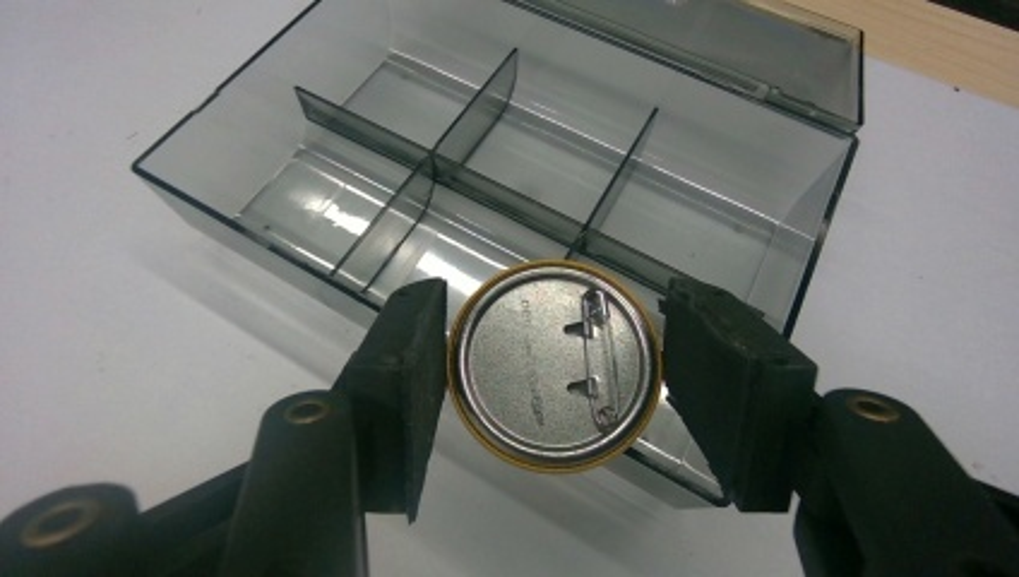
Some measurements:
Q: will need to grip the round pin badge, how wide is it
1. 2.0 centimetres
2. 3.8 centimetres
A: 2
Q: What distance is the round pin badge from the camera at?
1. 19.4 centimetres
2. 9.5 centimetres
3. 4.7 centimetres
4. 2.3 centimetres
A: 2
